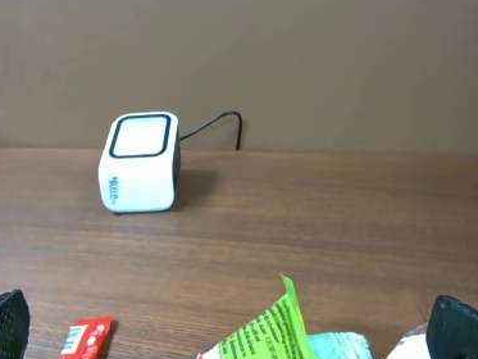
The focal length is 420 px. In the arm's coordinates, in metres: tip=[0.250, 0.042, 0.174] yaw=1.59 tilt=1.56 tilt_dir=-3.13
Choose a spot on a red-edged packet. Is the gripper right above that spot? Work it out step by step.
Red-edged packet: pixel (87, 333)
Where the gripper would land: below the image
Error right in the image ≈ -0.124 m
Error up in the image ≈ 0.167 m
Image right, in the arm's axes = (cos(yaw), sin(yaw)) = (cos(1.59), sin(1.59)) = (-0.019, 1.000)
Image up, in the arm's axes = (-sin(yaw), cos(yaw)) = (-1.000, -0.019)
Move = error right × image right + error up × image up = -0.124 × (-0.019, 1.000) + 0.167 × (-1.000, -0.019) = (-0.165, -0.127) m
Target = tip + move = (0.250, 0.042) + (-0.165, -0.127) = (0.085, -0.085) m
Distance to move = √((-0.165)² + (-0.127)²) = 0.208 m
Lined up (within 0.02 m)? 0.208 ≥ 0.02, so no
